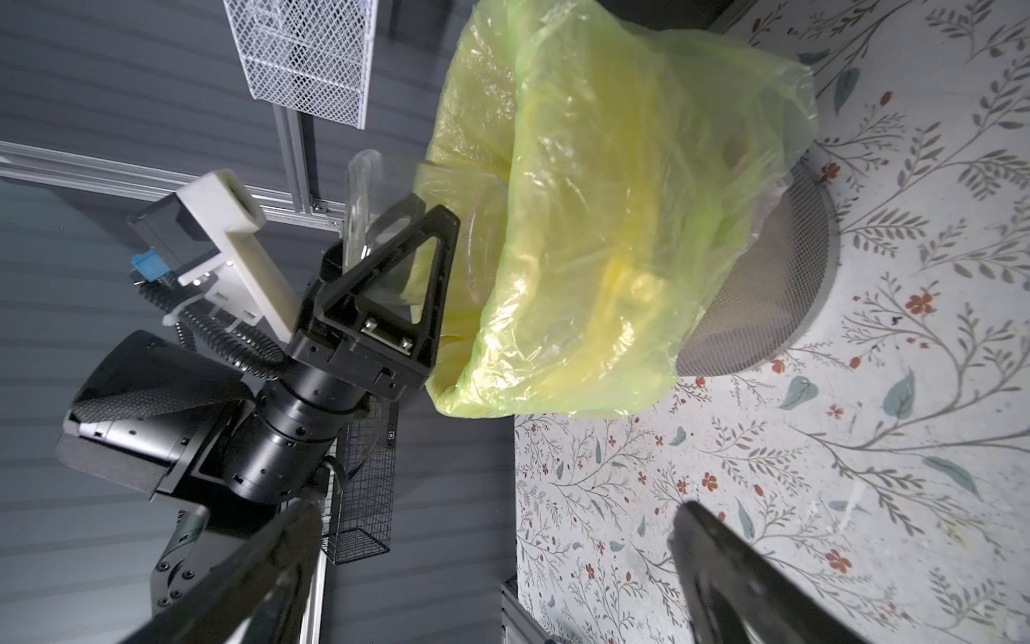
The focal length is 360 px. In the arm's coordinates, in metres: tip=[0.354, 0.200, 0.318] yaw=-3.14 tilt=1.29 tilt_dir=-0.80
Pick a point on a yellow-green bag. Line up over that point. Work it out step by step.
Yellow-green bag: at (638, 130)
Going straight down, the gripper lands at: (995, 482)
Error right in the picture ≈ 0.008 m (measured in the arm's xy plane; from this camera angle, the point appears left of the landing spot)
Error up in the picture ≈ 0.131 m
Picture right, in the arm's axes = (cos(yaw), sin(yaw)) = (cos(-3.14), sin(-3.14)) = (-1.000, -0.002)
Picture up, in the arm's axes = (-sin(yaw), cos(yaw)) = (0.002, -1.000)
Move = error right · picture right + error up · picture up = 0.008 · (-1.000, -0.002) + 0.131 · (0.002, -1.000) = (-0.008, -0.131) m
New position = tip + move = (0.354, 0.200) + (-0.008, -0.131) = (0.346, 0.069) m
Distance to move = √((-0.008)² + (-0.131)²) = 0.131 m
Already lined up (within 0.02 m)? 0.131 ≥ 0.02, so no
